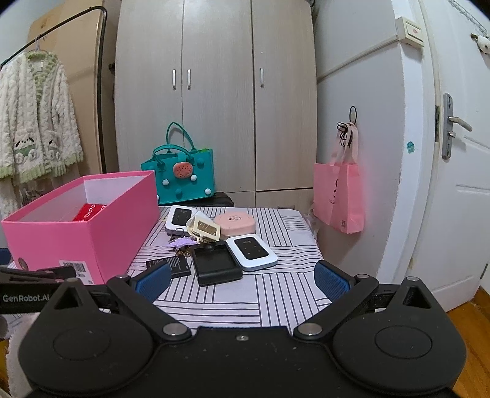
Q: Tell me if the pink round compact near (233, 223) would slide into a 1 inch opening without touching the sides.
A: No.
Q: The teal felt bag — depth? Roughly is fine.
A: 36 inches.
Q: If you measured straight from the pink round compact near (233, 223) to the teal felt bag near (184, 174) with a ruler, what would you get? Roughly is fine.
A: 22 inches.
